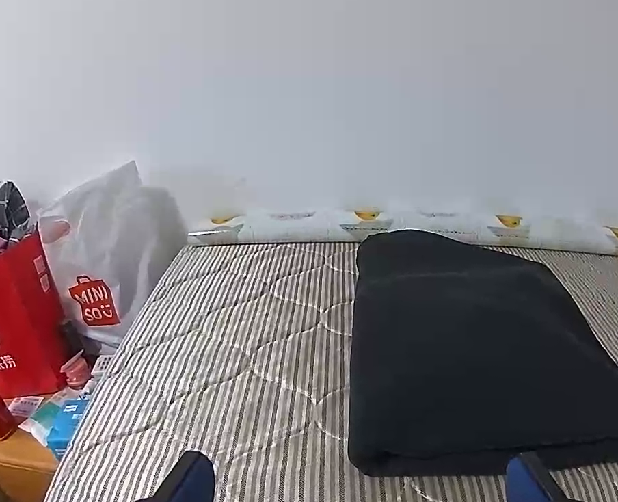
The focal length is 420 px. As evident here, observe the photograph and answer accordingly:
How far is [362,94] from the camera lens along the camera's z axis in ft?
2.13

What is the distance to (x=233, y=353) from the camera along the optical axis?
1.491 ft

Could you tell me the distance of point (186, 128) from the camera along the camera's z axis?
0.69m

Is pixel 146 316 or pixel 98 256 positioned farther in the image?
pixel 98 256

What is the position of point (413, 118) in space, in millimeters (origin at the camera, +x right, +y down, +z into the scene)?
(164, -223, 656)

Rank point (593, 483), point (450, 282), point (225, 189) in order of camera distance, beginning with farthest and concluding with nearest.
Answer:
point (225, 189) > point (450, 282) > point (593, 483)

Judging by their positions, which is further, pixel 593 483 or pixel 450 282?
pixel 450 282

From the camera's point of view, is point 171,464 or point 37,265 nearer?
point 171,464

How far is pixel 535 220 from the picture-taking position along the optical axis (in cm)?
67.5

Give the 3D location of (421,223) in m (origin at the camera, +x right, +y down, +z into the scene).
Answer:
(0.183, -0.048, 0.679)

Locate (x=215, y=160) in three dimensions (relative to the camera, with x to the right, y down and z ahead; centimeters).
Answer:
(-16.1, -16.0, 70.7)

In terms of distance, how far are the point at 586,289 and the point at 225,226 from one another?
0.59 metres

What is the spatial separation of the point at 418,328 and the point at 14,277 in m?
0.62

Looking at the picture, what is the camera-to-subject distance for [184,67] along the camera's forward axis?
2.118 ft

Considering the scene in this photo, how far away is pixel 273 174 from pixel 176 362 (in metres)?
0.38

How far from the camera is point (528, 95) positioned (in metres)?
0.62

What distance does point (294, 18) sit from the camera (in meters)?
0.61

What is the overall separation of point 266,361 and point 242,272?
0.21 m

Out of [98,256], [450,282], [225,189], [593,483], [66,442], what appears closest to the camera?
[593,483]

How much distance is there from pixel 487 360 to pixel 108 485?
34.4cm

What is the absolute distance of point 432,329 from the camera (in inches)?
13.83

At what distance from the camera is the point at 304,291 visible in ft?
1.86

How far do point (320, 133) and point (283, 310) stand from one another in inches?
12.36
